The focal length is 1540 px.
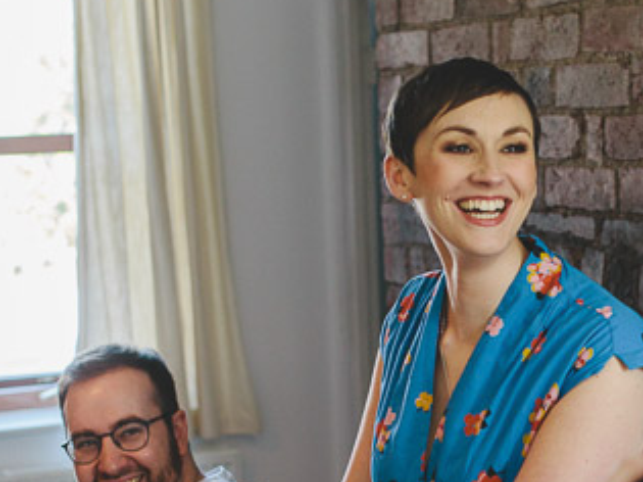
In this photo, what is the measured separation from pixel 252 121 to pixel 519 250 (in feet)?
11.1

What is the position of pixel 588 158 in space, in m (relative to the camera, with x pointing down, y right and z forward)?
(-0.16, 0.51, 2.92)

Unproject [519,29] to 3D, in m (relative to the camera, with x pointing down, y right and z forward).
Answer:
(-0.43, 0.40, 3.13)

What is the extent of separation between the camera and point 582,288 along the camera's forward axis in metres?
1.88

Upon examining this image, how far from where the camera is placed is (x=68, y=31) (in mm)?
5251

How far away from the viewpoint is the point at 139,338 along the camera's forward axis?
5.06 metres

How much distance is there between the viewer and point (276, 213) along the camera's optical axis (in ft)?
17.4

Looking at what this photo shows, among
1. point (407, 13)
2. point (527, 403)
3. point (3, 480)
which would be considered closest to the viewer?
point (527, 403)

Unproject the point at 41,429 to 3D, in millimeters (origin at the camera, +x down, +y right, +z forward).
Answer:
(604, -888, 4992)

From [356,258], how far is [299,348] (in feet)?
1.22

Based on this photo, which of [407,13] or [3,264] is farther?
[3,264]

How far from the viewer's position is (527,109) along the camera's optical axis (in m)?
2.01

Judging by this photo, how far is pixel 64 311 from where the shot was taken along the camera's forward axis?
17.3ft

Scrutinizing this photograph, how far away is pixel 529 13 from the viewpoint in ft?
10.2

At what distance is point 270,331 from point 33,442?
0.87m

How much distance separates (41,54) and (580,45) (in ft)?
8.87

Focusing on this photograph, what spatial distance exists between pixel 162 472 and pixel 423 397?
732 mm

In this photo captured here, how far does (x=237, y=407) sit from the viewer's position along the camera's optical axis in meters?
5.17

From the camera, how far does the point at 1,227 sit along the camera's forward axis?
204 inches

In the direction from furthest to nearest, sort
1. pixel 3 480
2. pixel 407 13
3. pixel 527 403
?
pixel 3 480 → pixel 407 13 → pixel 527 403

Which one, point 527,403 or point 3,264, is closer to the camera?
point 527,403

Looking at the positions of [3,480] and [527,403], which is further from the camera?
[3,480]

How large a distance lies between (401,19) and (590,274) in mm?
926
